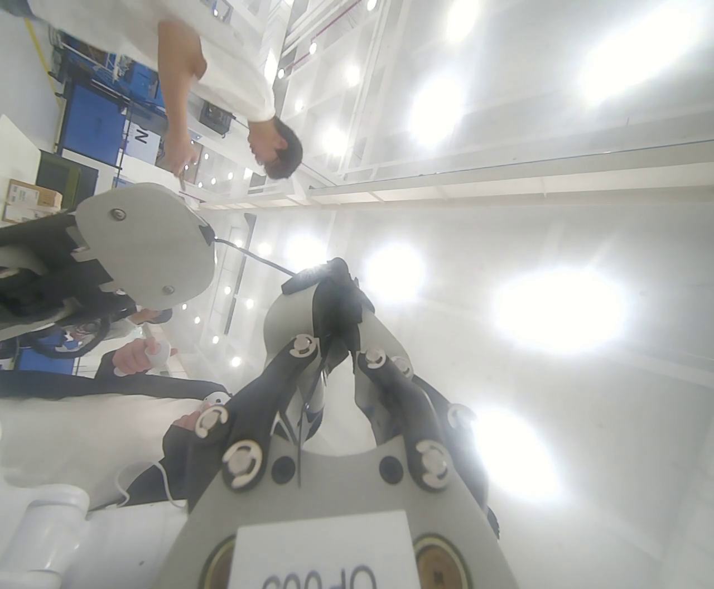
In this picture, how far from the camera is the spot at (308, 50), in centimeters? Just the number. 483.8
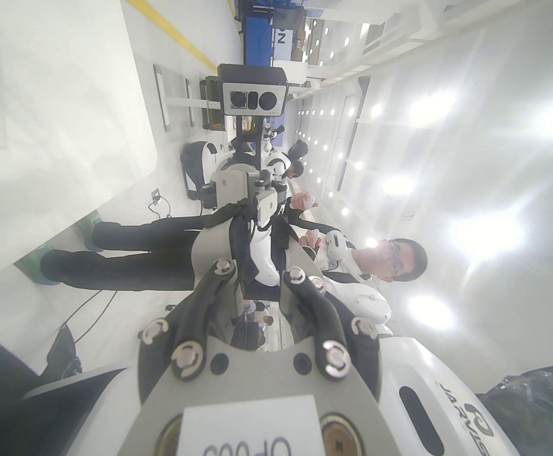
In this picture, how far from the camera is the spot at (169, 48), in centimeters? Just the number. 178.7
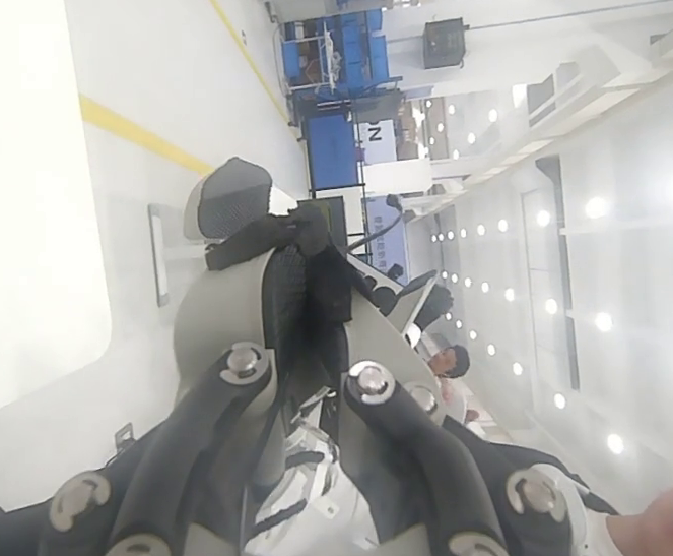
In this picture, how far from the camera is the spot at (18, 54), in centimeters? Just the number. 49.8
